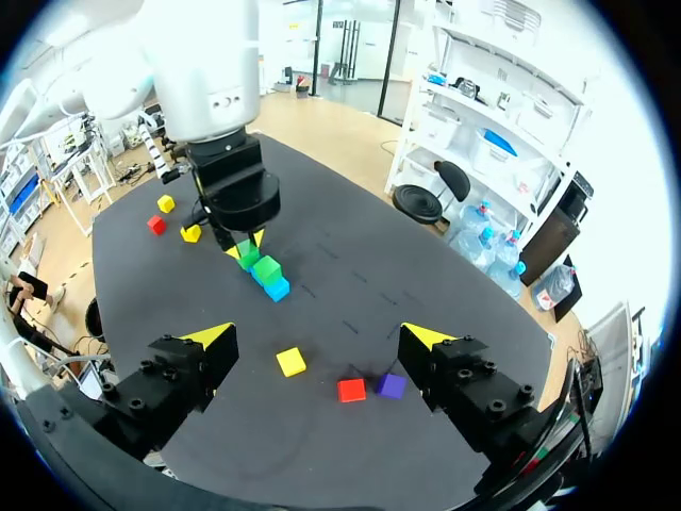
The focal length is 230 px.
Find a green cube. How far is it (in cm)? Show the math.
Location: (268, 270)
Endpoints: (260, 260), (276, 281)
Size in pixels = sqrt((276 - 260)^2 + (281 - 260)^2) = 26 px
True size ≈ 3.9 cm
Distance = focal length * true size / size in pixels = 230 * 3.9 / 26 = 34.5 cm
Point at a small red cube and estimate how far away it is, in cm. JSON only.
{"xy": [351, 389], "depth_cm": 24.5}
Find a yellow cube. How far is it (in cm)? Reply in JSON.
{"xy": [292, 362], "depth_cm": 26.3}
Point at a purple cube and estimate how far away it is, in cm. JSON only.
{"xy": [391, 385], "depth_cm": 24.9}
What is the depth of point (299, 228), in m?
0.452
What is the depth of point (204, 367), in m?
0.068
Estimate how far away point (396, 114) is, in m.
2.901
